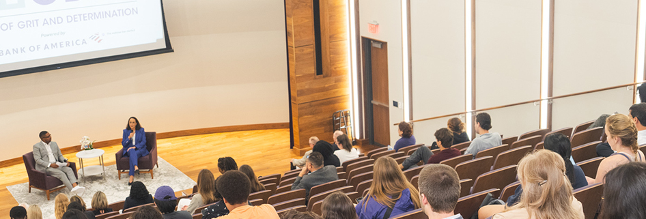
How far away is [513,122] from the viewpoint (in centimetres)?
892

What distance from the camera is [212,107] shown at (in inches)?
567

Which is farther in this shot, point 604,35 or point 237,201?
point 604,35

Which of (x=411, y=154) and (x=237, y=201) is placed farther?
(x=411, y=154)

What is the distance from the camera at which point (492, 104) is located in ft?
34.6

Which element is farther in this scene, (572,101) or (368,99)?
(368,99)

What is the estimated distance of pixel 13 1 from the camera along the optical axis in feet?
38.5

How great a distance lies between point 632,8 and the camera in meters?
8.23

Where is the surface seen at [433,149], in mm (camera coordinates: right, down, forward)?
(1221, 443, 8268)

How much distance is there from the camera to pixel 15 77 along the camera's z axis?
12.6 metres

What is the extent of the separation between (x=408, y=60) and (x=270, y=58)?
3161mm

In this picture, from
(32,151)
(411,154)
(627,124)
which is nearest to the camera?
(627,124)

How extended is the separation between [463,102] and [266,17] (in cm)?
454

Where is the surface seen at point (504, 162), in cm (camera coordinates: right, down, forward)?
(140, 41, 576)

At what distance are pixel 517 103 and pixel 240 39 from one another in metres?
6.18

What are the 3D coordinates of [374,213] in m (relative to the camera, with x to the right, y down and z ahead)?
(0.31, 0.62, 4.51)

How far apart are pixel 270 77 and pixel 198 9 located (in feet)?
6.02

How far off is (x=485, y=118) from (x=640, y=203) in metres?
5.38

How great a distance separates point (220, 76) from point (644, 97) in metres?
8.77

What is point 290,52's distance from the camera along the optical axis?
13171 millimetres

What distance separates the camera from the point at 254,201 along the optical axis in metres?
6.67

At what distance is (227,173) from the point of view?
4533 millimetres

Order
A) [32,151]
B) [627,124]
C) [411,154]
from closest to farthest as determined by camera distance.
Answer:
[627,124]
[411,154]
[32,151]
